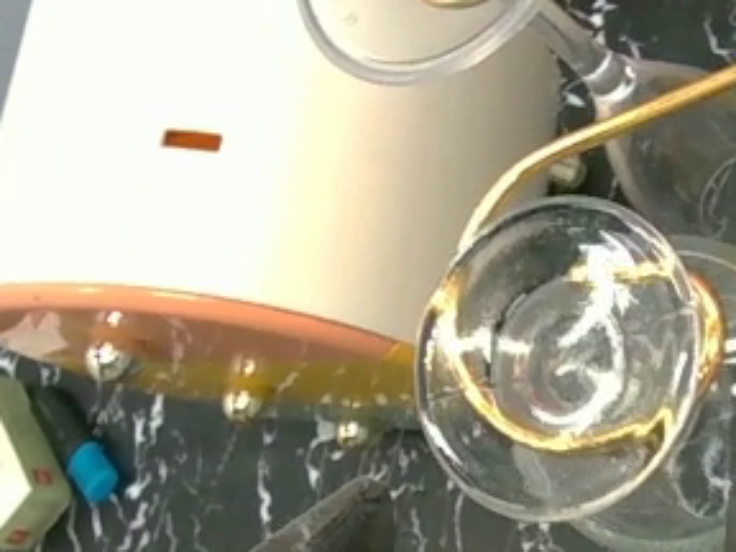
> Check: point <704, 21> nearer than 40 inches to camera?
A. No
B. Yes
B.
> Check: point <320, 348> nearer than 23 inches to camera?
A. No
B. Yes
B.
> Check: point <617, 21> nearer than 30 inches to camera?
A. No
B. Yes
B.
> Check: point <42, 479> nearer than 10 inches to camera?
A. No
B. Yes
A.
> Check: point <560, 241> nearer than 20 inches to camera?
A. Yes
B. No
A.
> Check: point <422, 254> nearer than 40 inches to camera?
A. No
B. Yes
B.
